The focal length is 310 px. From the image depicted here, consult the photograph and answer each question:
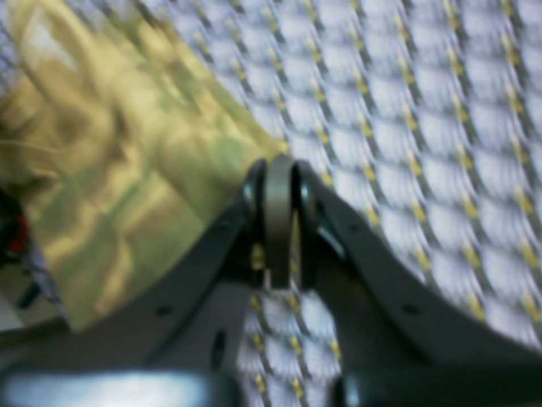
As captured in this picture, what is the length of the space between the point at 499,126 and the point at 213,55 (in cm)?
19.5

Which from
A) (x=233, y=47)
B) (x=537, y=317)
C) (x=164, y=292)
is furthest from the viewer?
(x=233, y=47)

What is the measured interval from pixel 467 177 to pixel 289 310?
14.2cm

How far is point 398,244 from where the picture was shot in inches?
7.39

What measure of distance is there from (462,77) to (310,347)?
193 mm

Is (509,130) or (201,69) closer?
(509,130)

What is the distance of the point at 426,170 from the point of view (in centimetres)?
18.2

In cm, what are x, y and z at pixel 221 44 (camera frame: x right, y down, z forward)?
(-3.6, -11.5, 22.8)

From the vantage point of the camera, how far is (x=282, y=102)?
0.696ft

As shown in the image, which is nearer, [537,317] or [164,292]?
[164,292]

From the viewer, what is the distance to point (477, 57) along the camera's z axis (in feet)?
0.547

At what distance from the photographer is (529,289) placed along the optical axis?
0.530 ft

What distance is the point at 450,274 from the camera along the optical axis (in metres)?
0.177

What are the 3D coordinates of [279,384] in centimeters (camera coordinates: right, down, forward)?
(0.6, 12.5, 21.4)

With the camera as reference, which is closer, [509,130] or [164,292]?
[164,292]

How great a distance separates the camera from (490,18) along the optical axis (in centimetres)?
16.6

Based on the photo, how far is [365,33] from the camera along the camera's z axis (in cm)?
18.8

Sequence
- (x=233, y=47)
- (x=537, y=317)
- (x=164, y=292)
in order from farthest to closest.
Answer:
(x=233, y=47), (x=537, y=317), (x=164, y=292)

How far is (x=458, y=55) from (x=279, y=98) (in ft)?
0.364

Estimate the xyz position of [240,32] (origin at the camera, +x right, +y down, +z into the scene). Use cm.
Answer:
(-2.1, -12.2, 22.2)

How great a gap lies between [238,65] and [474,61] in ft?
0.493

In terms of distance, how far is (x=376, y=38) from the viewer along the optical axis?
186mm
